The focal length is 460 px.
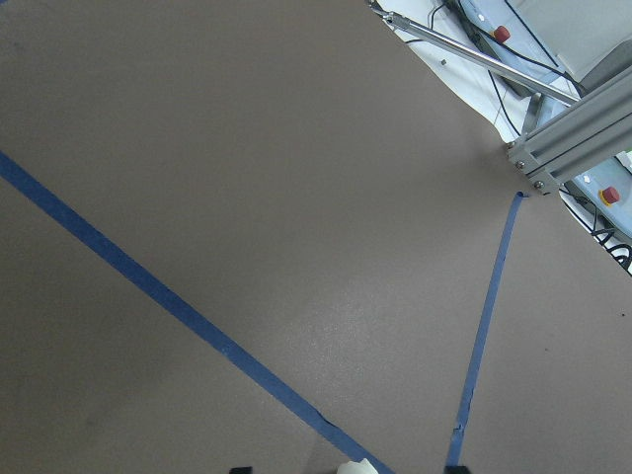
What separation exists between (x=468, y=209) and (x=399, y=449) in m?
0.237

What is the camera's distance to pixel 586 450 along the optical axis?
38.0 centimetres

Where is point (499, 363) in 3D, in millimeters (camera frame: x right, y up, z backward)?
(146, -99, -367)

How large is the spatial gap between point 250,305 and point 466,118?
354mm

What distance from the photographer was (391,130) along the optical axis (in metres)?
0.421

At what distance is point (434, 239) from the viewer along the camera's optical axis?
15.31 inches

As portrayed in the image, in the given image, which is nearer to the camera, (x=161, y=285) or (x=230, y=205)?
(x=161, y=285)

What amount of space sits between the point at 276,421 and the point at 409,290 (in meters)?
0.146

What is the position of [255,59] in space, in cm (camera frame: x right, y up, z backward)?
(-4.8, 14.2, -36.1)

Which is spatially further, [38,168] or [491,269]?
[491,269]

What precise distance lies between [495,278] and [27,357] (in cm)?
35.6

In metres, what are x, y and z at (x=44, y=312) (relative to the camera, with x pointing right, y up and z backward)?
(-0.126, -0.034, -0.212)

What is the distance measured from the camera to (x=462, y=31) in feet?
2.814

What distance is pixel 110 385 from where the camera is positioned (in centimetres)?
21.4

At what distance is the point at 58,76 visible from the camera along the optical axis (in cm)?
26.5

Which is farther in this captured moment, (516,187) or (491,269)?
(516,187)

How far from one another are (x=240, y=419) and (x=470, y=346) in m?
0.198

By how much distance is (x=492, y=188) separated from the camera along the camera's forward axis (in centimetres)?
47.2

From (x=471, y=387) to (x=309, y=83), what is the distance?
273 mm

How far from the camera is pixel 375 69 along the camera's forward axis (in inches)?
17.69

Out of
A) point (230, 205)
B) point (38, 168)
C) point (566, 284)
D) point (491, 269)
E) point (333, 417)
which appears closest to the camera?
point (38, 168)

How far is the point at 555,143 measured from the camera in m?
0.476

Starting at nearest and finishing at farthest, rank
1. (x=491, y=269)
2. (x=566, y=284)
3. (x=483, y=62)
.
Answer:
(x=491, y=269) → (x=566, y=284) → (x=483, y=62)
